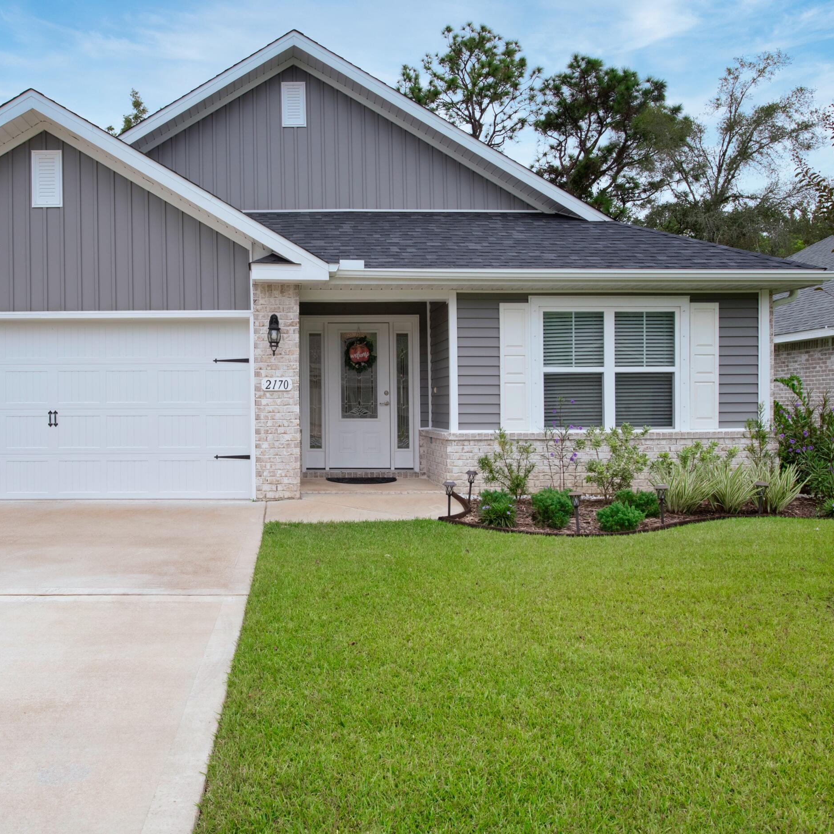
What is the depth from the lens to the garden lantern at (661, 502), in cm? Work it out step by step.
Opposite edges: (655, 484), (663, 524)
Real size across the view ≈ 39.3 cm
Size in the image = √((663 − 655)² + (524 − 484)²) = 41 px
Focal length ≈ 800 px
Distance from the camera = focal length × real size / size in the image = 800 × 39.3 / 41 = 766.8 cm
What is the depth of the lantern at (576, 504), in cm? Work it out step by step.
Opposite edges: (578, 491), (576, 534)
Real size across the view ≈ 38.3 cm
Size in the image = √((578 − 576)² + (534 − 491)²) = 43 px
Distance from the camera = focal length × real size / size in the image = 800 × 38.3 / 43 = 712.6 cm
